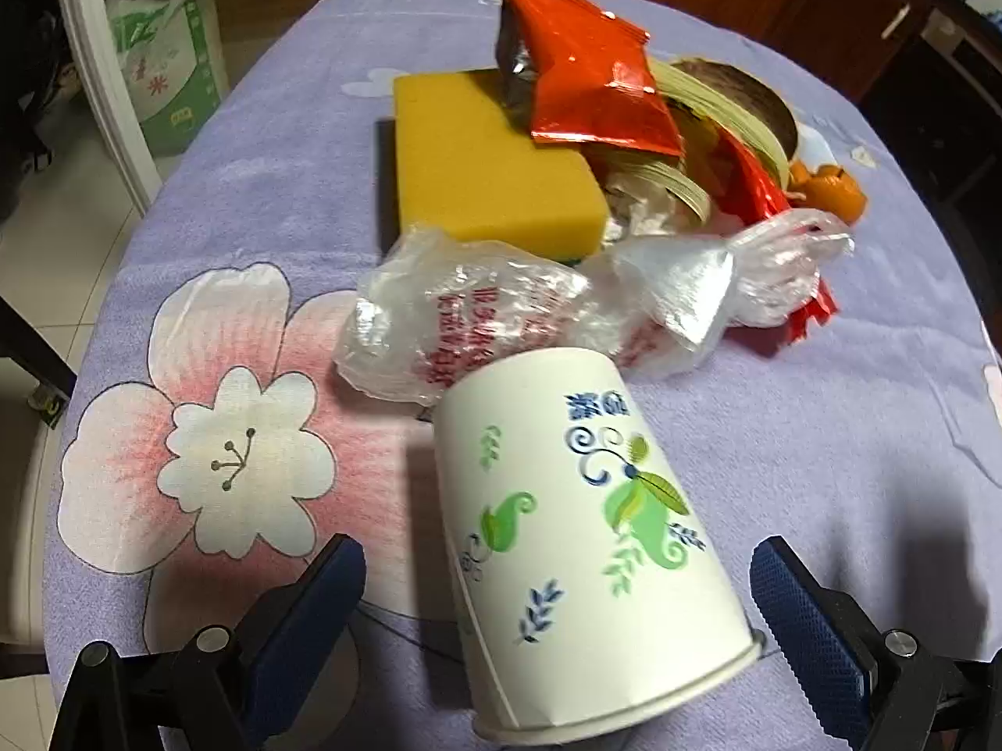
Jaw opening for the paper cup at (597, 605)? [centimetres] 6 cm
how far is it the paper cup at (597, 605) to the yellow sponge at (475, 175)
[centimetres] 14 cm
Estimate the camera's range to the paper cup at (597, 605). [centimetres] 8 cm
